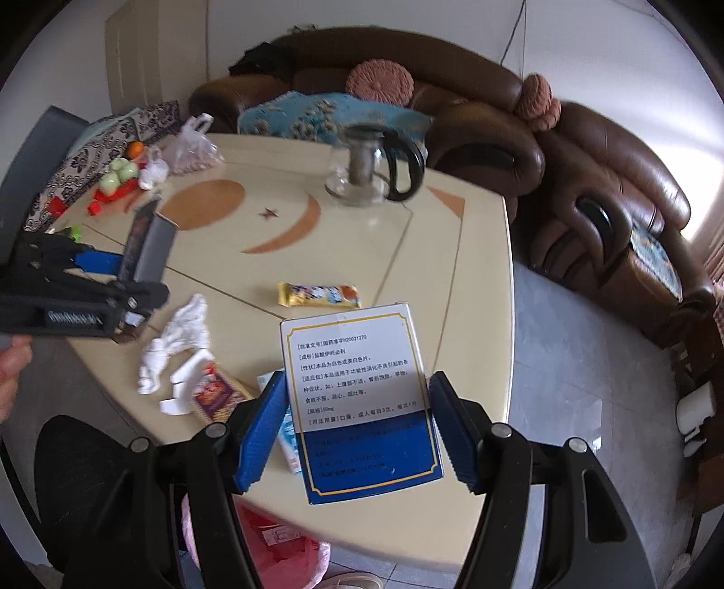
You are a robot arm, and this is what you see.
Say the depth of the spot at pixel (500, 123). around 79.3 centimetres
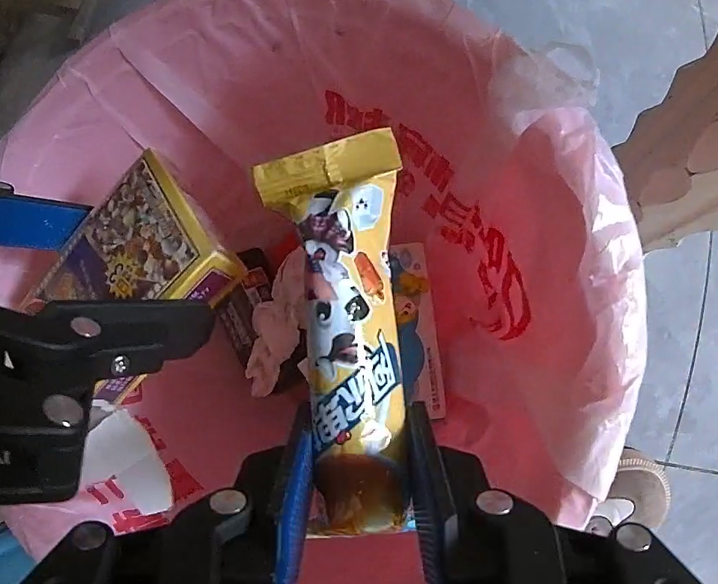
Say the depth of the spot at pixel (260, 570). around 6.4 centimetres
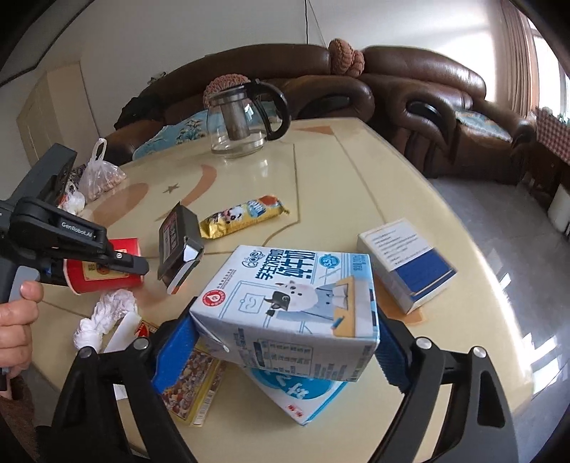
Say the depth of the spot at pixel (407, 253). around 17.0 centimetres
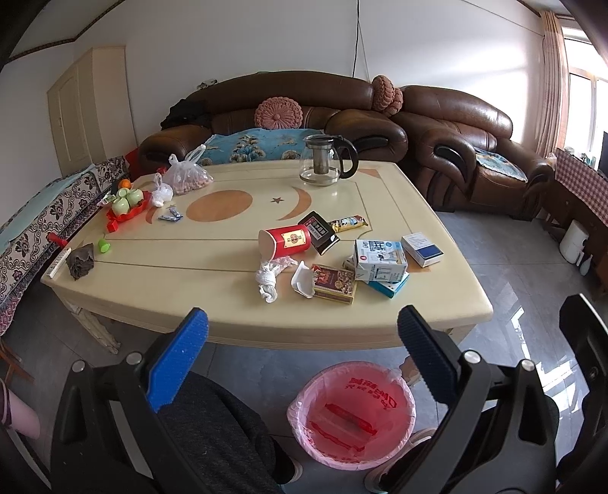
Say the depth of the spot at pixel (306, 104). around 165.3 centimetres
